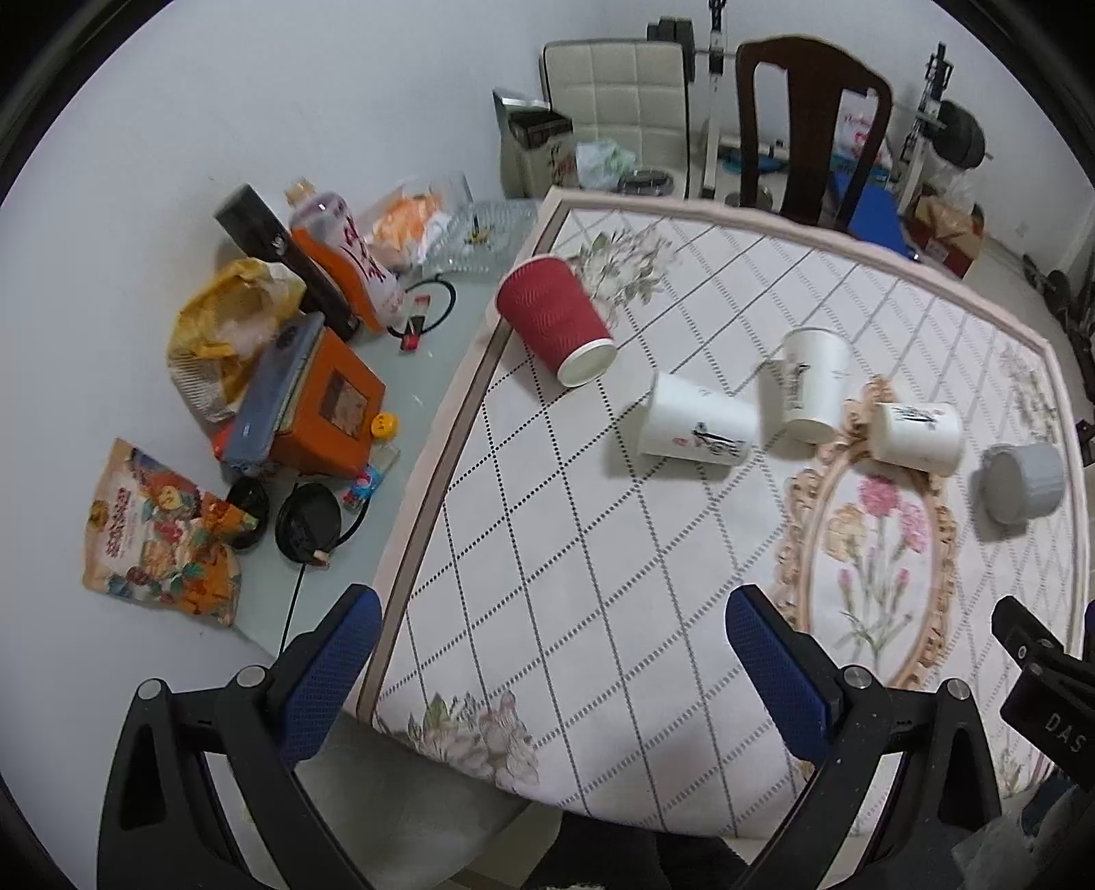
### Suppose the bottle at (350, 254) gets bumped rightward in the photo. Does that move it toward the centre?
Yes.

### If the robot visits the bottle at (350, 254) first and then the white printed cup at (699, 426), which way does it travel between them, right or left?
Right.

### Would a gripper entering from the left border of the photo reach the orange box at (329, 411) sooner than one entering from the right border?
Yes.

